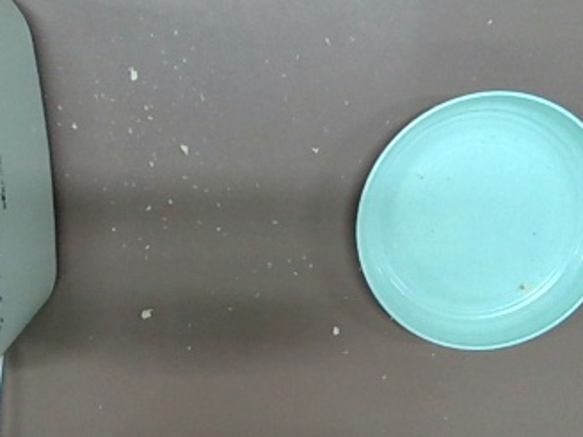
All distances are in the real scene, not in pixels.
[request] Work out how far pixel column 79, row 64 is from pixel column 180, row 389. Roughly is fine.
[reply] Roughly 27 cm.
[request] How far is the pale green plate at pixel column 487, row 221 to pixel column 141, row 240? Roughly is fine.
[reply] My estimate is 27 cm.
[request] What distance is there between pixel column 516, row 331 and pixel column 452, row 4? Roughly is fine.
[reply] approx 26 cm
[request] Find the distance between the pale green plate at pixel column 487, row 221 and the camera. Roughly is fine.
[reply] Somewhere near 54 cm.
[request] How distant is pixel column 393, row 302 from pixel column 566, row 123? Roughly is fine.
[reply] Around 18 cm.
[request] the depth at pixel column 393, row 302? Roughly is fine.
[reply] Pixel column 393, row 302 sits about 54 cm away.
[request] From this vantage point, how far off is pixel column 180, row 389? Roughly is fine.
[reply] 56 cm, roughly.
